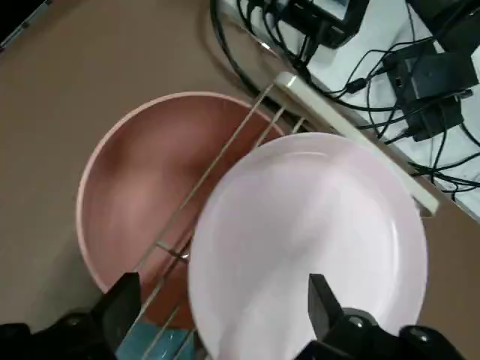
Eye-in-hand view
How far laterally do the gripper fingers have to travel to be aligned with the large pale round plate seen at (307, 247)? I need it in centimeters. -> Just about 6 centimeters right.
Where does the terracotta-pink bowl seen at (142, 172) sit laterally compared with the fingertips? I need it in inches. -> 4 inches left.
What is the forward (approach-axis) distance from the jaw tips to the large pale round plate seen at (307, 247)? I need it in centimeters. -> Something like 6 centimeters.
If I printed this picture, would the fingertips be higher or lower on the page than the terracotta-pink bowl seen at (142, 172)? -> In the picture, the fingertips appear lower than the terracotta-pink bowl seen at (142, 172).
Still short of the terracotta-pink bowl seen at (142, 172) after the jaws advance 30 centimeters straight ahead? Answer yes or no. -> no
